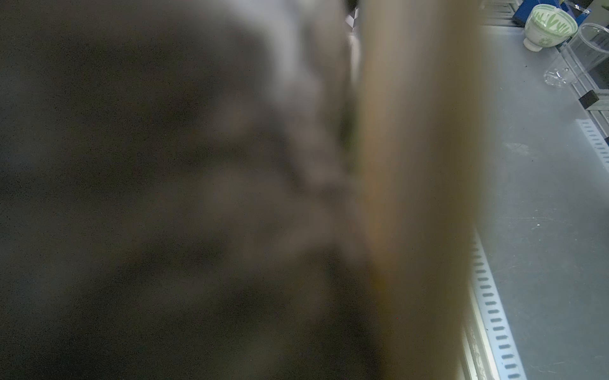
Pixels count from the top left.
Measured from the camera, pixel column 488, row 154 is 40.1 cm away.
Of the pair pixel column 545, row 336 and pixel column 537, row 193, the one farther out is pixel column 537, row 193.
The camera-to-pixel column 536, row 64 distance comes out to 49.5 cm.
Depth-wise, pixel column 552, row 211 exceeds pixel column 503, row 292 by 5.2 cm.
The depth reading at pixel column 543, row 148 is 41.6 cm.
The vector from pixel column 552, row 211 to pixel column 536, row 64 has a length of 35.4 cm.
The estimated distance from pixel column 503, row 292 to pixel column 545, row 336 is 7.3 cm.
